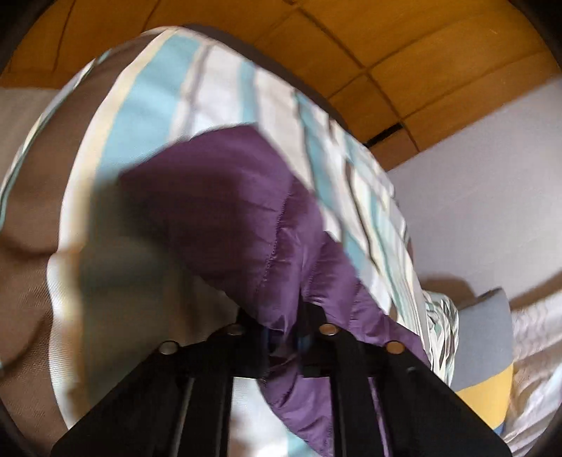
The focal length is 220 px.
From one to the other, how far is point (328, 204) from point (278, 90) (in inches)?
7.62

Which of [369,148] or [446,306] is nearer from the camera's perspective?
[446,306]

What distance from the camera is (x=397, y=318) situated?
0.256 meters

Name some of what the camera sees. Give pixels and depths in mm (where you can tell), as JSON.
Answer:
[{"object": "duvet", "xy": [197, 91], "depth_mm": 161}, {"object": "jacket", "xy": [246, 218]}]

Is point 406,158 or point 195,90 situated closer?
point 195,90

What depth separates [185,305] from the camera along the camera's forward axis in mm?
101

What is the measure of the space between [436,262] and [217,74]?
1.377 metres

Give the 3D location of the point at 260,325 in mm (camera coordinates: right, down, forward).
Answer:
(-9, 38, 84)

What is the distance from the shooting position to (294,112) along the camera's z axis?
0.899ft

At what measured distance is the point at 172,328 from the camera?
0.091m

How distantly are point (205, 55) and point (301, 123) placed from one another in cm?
16.8

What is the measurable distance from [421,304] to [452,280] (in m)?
0.944

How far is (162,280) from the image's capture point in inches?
3.83

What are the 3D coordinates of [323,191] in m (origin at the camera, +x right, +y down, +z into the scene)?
(0.048, -0.049, 0.244)

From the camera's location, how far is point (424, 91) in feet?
2.435

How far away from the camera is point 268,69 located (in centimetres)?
32.0

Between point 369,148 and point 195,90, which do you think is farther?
point 369,148

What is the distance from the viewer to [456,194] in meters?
1.015
